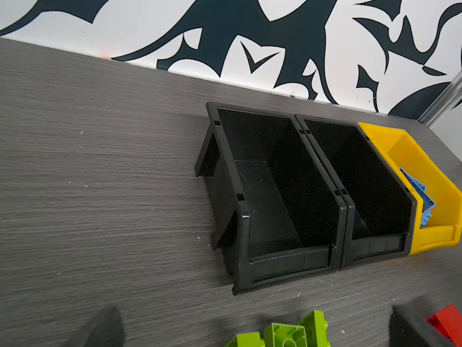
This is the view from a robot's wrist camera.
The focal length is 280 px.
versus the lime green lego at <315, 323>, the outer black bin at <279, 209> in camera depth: farther
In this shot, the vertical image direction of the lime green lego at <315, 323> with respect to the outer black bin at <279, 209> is down.
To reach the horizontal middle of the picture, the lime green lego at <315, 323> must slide left.
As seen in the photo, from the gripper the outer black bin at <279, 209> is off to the right.
